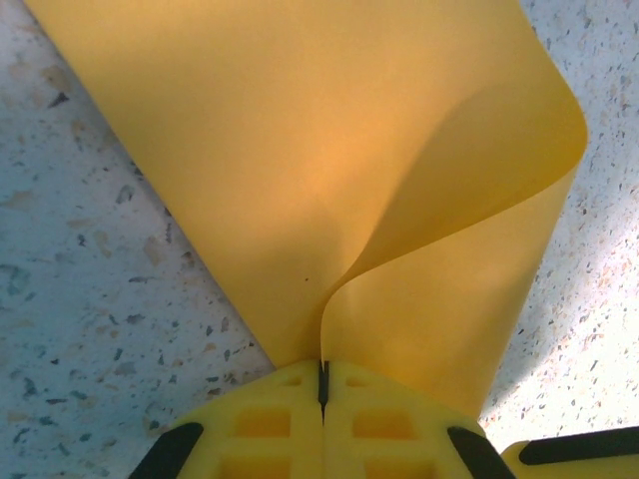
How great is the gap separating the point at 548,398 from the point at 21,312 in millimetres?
171

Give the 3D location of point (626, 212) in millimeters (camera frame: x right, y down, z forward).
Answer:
(118, -10, 148)

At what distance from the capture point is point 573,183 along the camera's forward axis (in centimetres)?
12.8

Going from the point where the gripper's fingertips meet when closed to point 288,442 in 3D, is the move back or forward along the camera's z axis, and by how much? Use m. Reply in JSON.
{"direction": "back", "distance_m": 0.034}

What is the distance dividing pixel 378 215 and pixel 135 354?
0.059m

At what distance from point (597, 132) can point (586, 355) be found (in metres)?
0.090

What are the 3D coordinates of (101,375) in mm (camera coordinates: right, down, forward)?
(-40, 25, 71)

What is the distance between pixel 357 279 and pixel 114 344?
53mm

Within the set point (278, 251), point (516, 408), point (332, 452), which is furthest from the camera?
point (516, 408)

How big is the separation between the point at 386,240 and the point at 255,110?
4.3cm

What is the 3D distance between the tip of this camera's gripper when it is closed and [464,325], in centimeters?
4.5

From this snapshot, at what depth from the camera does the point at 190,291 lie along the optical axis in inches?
2.98

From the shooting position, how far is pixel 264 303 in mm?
83

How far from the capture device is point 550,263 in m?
0.131

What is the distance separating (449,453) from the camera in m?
0.056

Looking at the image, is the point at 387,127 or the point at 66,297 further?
the point at 387,127

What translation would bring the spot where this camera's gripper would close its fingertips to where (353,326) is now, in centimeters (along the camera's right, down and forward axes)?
(0.7, -1.3, 0.1)

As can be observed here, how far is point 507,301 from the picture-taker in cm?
11.8

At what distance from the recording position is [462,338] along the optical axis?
0.111 meters

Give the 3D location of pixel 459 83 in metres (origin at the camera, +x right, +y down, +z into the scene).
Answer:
(0.035, -0.038, 0.095)

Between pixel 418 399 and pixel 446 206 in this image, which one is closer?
pixel 418 399

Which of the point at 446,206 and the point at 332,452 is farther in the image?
the point at 446,206

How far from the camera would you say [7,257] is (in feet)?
0.200

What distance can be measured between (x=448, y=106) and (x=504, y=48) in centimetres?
2.4

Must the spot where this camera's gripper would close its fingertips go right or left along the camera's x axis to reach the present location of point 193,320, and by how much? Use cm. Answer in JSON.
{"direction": "left", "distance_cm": 2.6}

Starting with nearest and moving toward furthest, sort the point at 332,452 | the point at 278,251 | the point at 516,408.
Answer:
the point at 332,452
the point at 278,251
the point at 516,408

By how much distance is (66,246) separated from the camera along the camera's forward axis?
0.064 meters
